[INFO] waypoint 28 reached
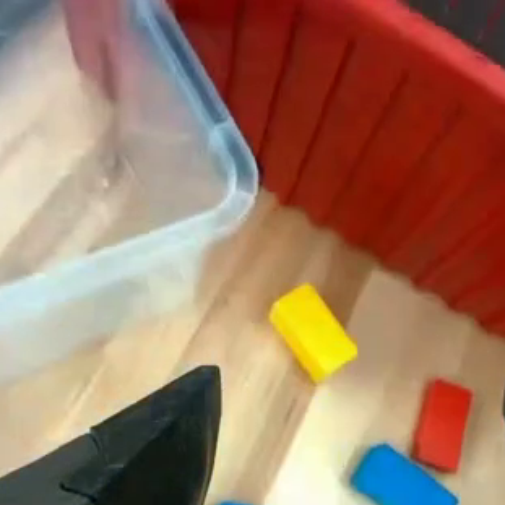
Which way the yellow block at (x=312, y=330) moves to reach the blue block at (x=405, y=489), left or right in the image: right.
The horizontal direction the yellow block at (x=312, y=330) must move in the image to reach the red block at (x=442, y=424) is right.
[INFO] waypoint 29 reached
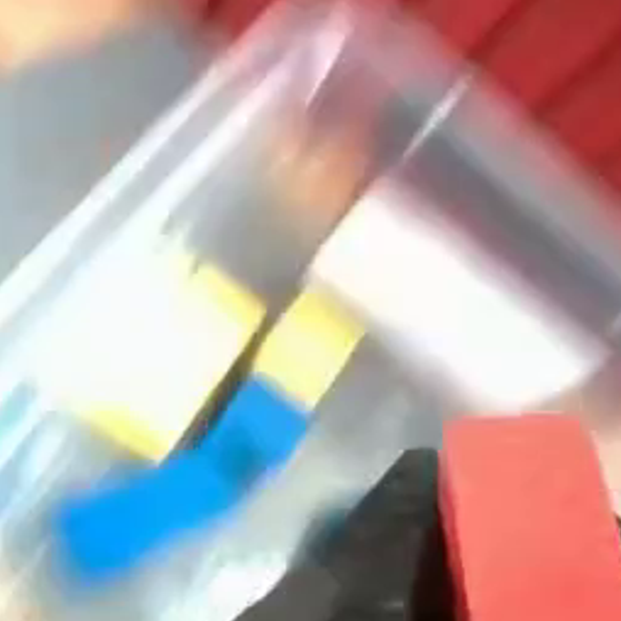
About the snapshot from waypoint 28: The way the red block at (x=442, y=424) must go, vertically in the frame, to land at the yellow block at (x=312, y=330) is up.
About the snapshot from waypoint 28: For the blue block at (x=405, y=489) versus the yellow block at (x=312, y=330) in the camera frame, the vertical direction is down.
